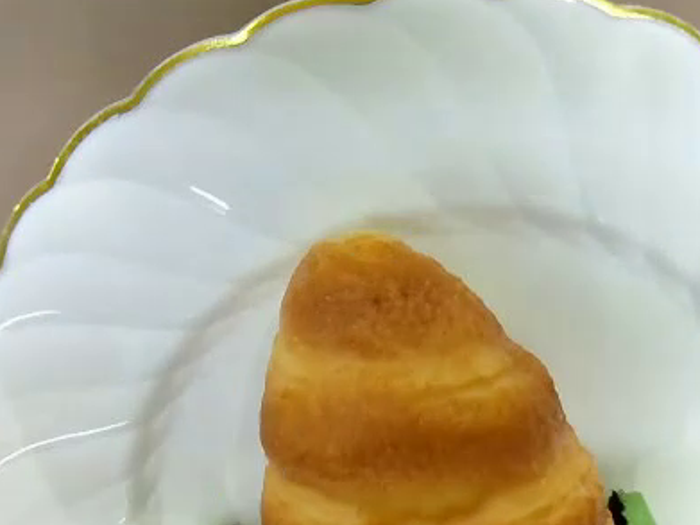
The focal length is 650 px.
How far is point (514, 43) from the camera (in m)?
0.090
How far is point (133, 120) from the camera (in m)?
0.094
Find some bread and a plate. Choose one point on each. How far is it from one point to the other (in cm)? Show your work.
Bread: at (423, 509), depth ≈ 9.6 cm
Plate: at (691, 232), depth ≈ 10.5 cm
Gap in the image plane ≈ 6.7 cm
Depth gap = 10.5 − 9.6 = 0.9 cm
Straight-line distance = √(gap in the image plane² + depth gap²) = √(6.7² + 0.9²) = 6.8 cm
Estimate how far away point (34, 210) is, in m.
0.100
